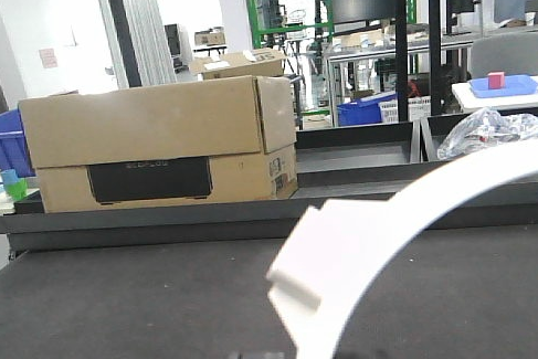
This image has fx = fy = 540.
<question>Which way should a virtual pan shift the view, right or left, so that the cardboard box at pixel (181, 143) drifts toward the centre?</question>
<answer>left</answer>
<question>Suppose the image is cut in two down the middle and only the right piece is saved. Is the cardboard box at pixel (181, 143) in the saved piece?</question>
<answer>no</answer>
